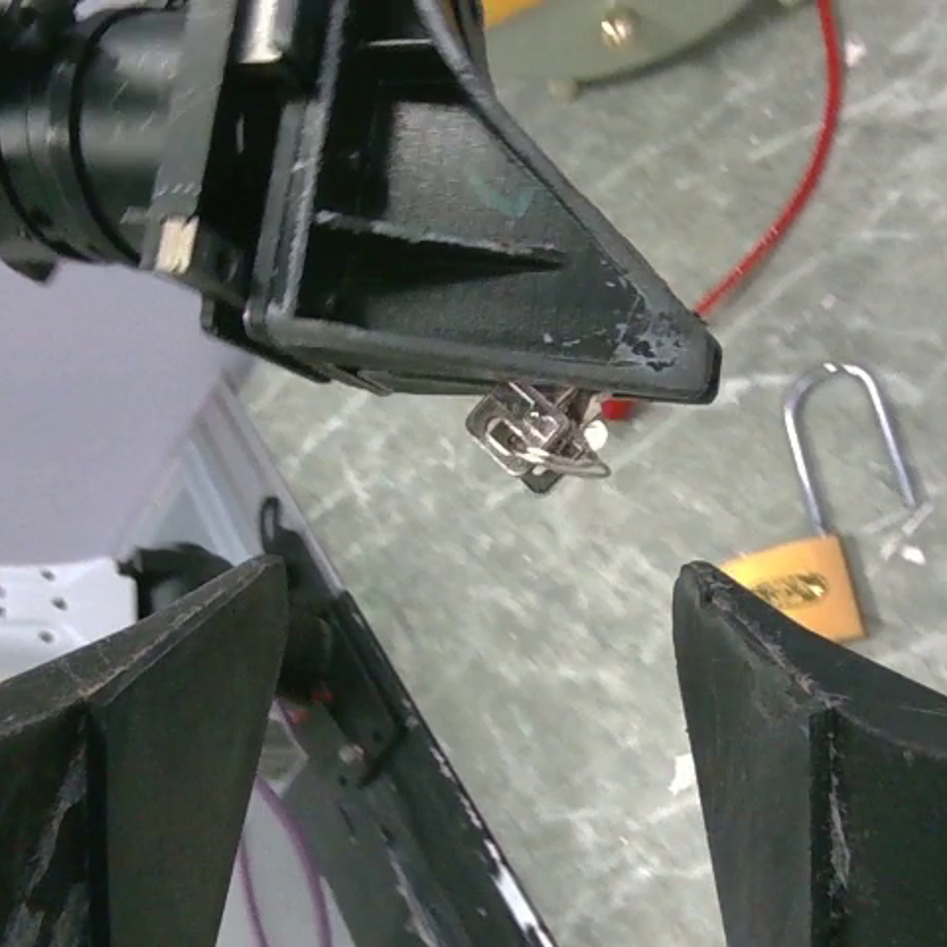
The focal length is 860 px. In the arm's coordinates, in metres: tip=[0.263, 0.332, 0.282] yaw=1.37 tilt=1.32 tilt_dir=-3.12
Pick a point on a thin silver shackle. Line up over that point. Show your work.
Thin silver shackle: pixel (849, 440)
Going straight down, the gripper lands at: (942, 699)
Gap right in the picture ≈ -0.020 m
Gap up in the picture ≈ 0.115 m
Picture right, in the arm's axes = (cos(yaw), sin(yaw)) = (cos(1.37), sin(1.37)) = (0.199, 0.980)
Picture up, in the arm's axes = (-sin(yaw), cos(yaw)) = (-0.980, 0.199)
Move = gap right * picture right + gap up * picture up = -0.020 * (0.199, 0.980) + 0.115 * (-0.980, 0.199) = (-0.117, 0.003) m
Target = tip + move = (0.263, 0.332) + (-0.117, 0.003) = (0.146, 0.335) m
Distance to move = sqrt((-0.117)^2 + 0.003^2) = 0.117 m
Lined up before the move (within 0.02 m)? 0.117 >= 0.02, so no
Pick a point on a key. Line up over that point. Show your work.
Key: pixel (541, 433)
Going straight down, the gripper lands at: (942, 699)
Gap right in the picture ≈ -0.001 m
Gap up in the picture ≈ 0.034 m
Picture right, in the arm's axes = (cos(yaw), sin(yaw)) = (cos(1.37), sin(1.37)) = (0.199, 0.980)
Picture up, in the arm's axes = (-sin(yaw), cos(yaw)) = (-0.980, 0.199)
Move = gap right * picture right + gap up * picture up = -0.001 * (0.199, 0.980) + 0.034 * (-0.980, 0.199) = (-0.034, 0.006) m
Target = tip + move = (0.263, 0.332) + (-0.034, 0.006) = (0.229, 0.338) m
Distance to move = sqrt((-0.034)^2 + 0.006^2) = 0.035 m
Lined up before the move (within 0.02 m)? 0.035 >= 0.02, so no
